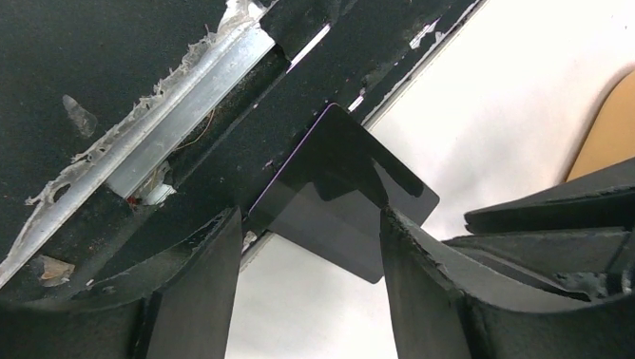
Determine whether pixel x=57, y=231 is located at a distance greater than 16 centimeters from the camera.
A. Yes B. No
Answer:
B
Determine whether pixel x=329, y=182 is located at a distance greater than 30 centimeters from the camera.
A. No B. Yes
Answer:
A
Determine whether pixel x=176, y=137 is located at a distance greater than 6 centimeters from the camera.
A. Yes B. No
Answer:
A
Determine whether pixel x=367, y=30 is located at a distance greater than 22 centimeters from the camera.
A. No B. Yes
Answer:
A
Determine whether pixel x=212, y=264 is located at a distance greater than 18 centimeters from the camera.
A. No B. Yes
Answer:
A
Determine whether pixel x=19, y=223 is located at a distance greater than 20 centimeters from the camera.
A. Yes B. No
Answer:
B
